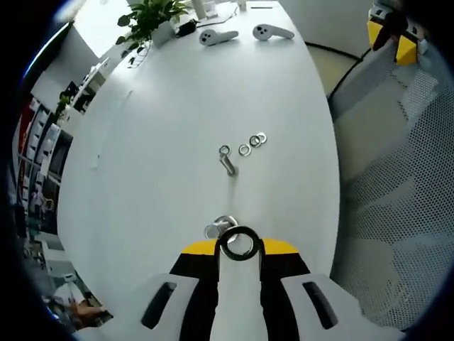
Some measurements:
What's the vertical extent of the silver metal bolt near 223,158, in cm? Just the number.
6.1
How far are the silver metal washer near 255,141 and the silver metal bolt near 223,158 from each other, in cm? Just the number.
8.6
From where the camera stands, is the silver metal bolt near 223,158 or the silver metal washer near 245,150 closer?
silver metal bolt
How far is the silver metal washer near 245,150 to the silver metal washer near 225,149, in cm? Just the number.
3.2
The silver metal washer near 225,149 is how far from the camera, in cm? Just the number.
23.8
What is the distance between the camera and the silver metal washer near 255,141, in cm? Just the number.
23.3
